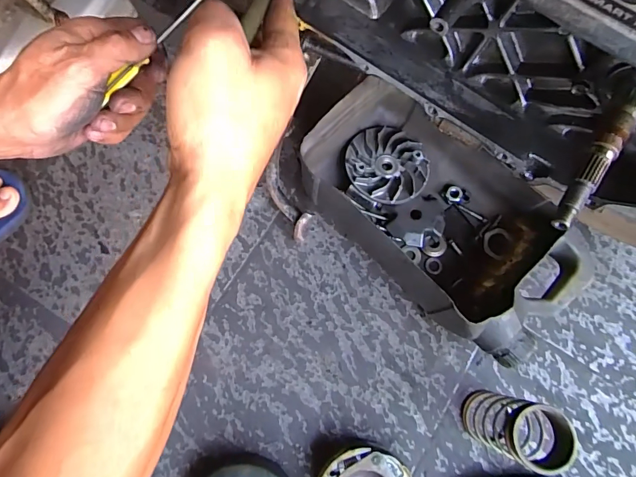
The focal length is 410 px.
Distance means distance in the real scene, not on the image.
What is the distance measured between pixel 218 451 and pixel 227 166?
14.95 inches

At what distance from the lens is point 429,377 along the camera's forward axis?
48.6 cm

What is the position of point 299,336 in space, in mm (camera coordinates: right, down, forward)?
(-22, 119, 493)

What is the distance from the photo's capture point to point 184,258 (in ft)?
0.671

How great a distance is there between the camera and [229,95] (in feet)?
0.657

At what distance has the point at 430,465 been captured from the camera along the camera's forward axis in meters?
0.463

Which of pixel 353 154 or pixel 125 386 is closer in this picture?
pixel 125 386

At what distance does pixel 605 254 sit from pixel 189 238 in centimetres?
54.2

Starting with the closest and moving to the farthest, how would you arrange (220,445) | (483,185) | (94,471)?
(94,471) → (220,445) → (483,185)

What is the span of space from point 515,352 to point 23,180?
62.2cm

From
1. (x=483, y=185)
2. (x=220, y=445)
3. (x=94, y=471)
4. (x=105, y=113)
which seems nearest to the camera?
(x=94, y=471)

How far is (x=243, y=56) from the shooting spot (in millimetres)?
201

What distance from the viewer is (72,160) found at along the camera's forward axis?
541 mm

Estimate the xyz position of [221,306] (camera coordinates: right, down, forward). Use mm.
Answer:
(-118, 83, 499)

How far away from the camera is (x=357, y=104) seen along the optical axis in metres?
0.477

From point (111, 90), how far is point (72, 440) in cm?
23.2

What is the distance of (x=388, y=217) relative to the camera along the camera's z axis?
1.706ft

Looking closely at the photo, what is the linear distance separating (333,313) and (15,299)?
1.273ft

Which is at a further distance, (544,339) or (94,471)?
(544,339)

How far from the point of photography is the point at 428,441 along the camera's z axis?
0.470 metres

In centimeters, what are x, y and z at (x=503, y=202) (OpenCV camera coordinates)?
(23.4, -4.5, 51.5)

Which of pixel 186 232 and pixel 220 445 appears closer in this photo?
pixel 186 232

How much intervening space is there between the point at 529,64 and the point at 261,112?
22.1 cm
